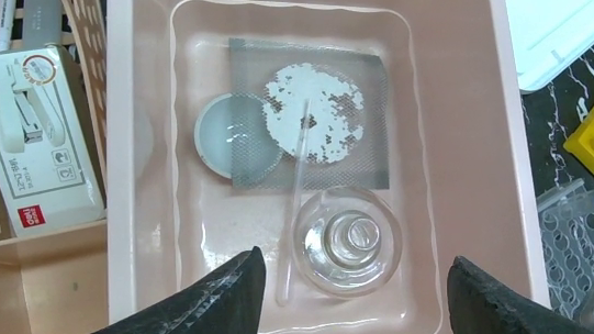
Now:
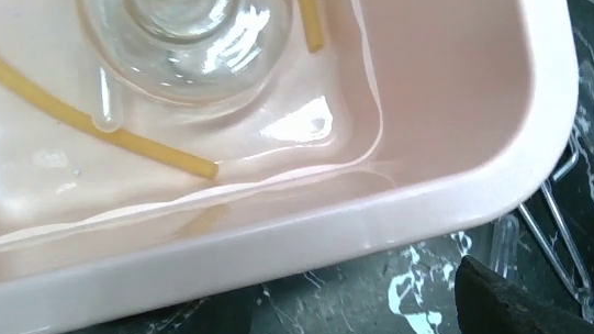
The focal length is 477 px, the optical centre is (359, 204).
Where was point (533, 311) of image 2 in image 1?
on the gripper
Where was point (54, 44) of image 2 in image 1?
[250, 234]
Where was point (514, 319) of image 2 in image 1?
on the gripper
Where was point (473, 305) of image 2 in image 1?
on the gripper
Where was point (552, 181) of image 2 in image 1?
out of view
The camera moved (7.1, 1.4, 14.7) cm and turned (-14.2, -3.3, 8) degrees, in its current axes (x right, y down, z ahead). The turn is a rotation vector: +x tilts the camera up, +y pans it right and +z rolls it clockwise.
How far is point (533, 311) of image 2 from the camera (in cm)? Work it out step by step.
Match in image 1: it moves with the camera, so can't triangulate
Depth by eye ≈ 9.7 cm
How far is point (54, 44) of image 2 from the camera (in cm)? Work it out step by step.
Match in image 1: (250, 234)
Lens distortion: small
Without the rotation = (250, 234) rotated by (14.2, 3.3, -8) degrees = (274, 129)
Shift in x = 274 − 54 = 220 px
Pixels from centre = 274 − 359 = -85 px
Depth = (focal length × move right − pixels from centre × move ahead) / shift = (477 × 7.1 − (-85) × 14.7) / 220 = (3386.7 − (-1249.5)) / 220 = 4636.2 / 220 = 21.1 cm
